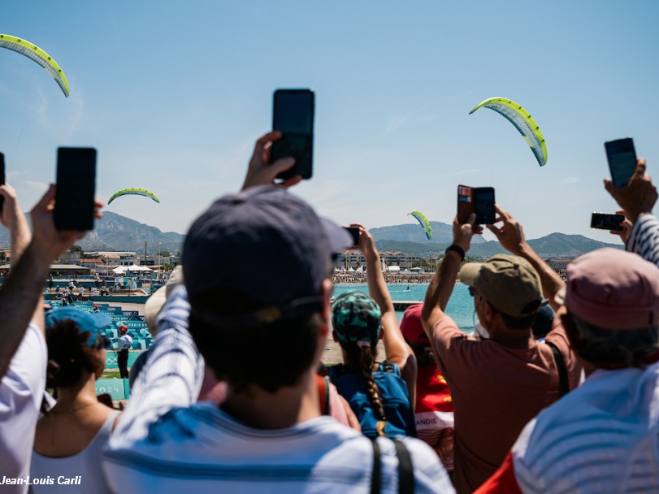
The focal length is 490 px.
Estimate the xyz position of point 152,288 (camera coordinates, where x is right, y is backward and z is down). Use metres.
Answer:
(-22.64, -61.62, 5.24)

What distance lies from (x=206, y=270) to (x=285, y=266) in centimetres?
16

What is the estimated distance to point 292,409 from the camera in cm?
106

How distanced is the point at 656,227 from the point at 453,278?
3.09 ft

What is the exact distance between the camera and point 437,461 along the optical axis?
1.03 metres

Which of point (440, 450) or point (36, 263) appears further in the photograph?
point (440, 450)

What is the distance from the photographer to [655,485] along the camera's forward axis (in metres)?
1.39

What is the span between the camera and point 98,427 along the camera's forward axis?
2.16 m

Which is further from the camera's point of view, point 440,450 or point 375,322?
point 440,450

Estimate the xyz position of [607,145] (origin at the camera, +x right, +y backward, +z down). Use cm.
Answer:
(133, -240, -49)

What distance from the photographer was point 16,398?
1.76 m

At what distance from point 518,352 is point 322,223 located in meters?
1.50

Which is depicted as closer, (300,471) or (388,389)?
(300,471)

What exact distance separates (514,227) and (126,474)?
2.73 metres

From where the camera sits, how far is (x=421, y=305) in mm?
3187

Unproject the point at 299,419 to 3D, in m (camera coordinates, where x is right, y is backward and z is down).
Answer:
(-0.07, -1.06, 0.38)

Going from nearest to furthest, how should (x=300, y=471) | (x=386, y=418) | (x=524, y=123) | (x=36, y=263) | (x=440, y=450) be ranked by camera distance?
(x=300, y=471)
(x=36, y=263)
(x=386, y=418)
(x=440, y=450)
(x=524, y=123)

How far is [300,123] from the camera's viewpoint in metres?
1.82

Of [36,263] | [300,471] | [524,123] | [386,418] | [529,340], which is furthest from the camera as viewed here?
[524,123]

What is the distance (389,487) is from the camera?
953 mm

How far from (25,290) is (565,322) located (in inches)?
67.4

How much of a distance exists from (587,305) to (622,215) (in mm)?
2128

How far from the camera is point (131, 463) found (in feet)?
3.37
